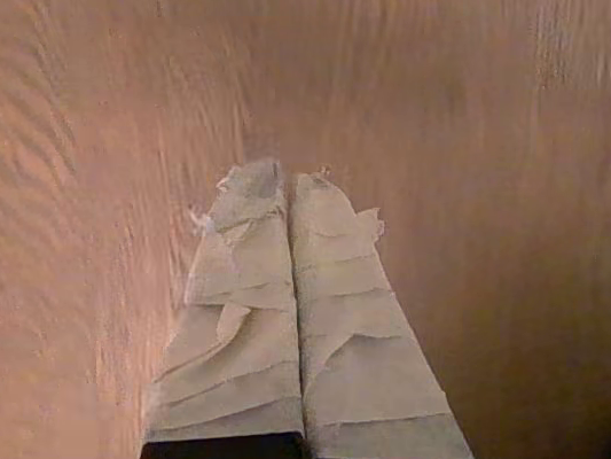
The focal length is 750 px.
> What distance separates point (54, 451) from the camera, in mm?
About 613 mm
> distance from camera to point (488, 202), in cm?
About 58.3 cm
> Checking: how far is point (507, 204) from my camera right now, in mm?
About 585 mm
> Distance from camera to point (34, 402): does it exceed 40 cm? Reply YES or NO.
YES
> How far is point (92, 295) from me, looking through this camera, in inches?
About 22.4 in
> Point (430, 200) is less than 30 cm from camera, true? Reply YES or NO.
NO
